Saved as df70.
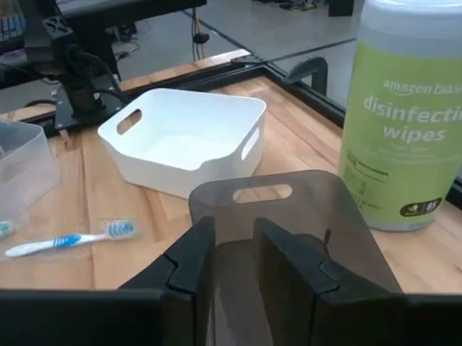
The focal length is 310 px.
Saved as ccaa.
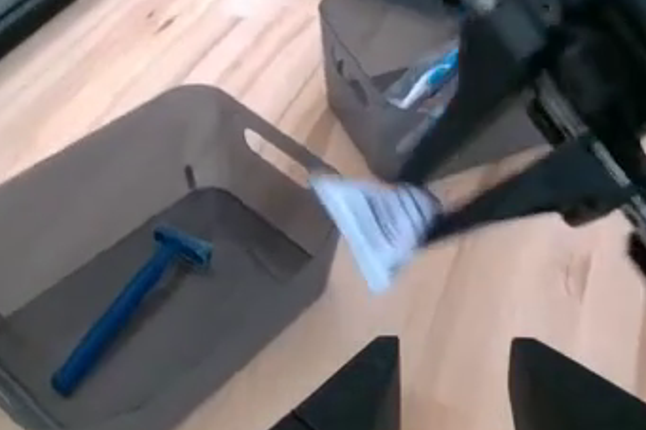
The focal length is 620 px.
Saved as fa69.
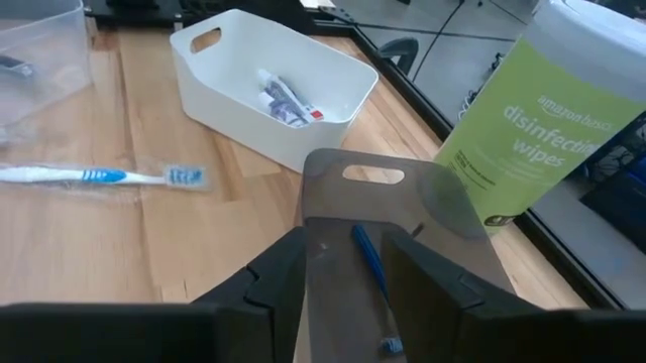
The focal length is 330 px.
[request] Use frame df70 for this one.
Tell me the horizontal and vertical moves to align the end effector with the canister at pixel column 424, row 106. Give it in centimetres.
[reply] You point straight at the canister at pixel column 424, row 106 after moving 14.9 cm right and 2.3 cm up.
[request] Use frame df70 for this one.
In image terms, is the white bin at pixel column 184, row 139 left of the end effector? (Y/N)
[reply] Y
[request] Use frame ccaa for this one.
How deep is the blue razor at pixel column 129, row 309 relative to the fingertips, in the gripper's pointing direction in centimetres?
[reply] Along where the gripper points, the separation between its tips and the blue razor at pixel column 129, row 309 is 22.5 cm.
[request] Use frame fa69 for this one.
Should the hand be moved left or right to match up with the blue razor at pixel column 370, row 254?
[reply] To reach the blue razor at pixel column 370, row 254, the hand has to go right.
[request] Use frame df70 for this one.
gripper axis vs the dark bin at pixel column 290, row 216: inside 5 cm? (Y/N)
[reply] N
